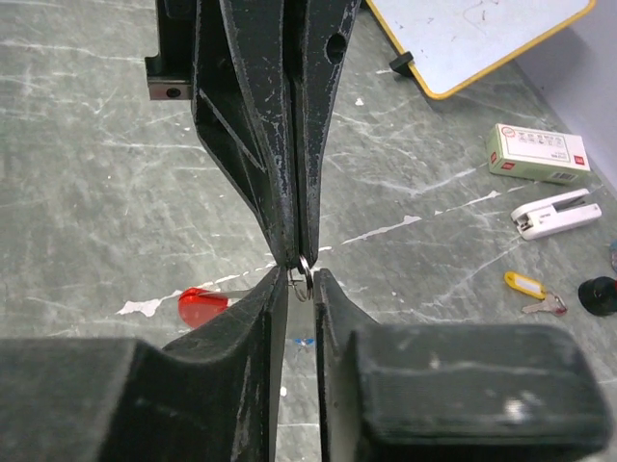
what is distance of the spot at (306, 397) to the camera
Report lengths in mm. 336
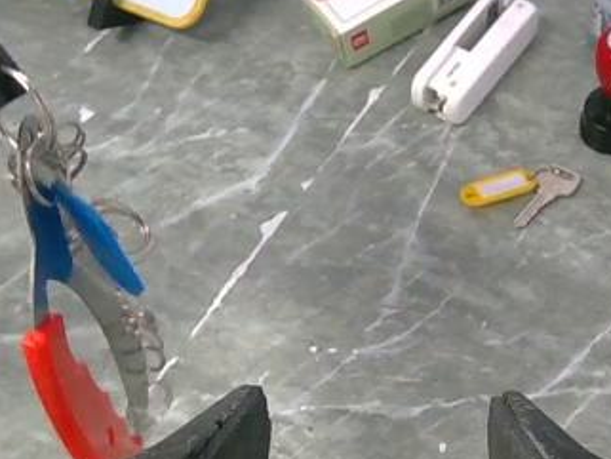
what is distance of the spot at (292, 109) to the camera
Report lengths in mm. 530
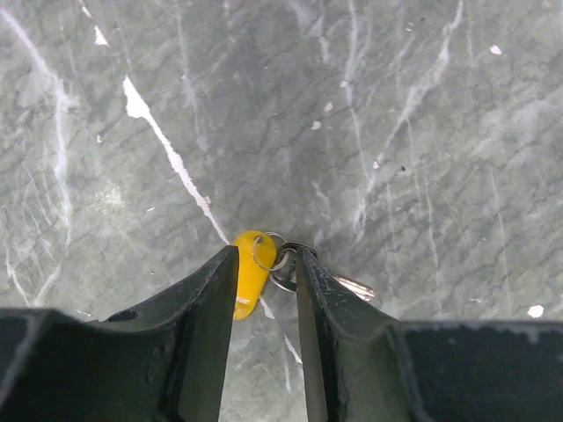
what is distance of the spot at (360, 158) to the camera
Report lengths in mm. 171
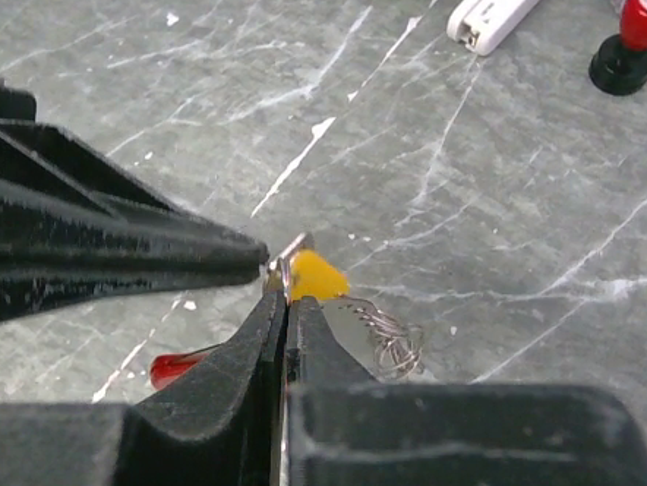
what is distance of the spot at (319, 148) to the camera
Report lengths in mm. 431
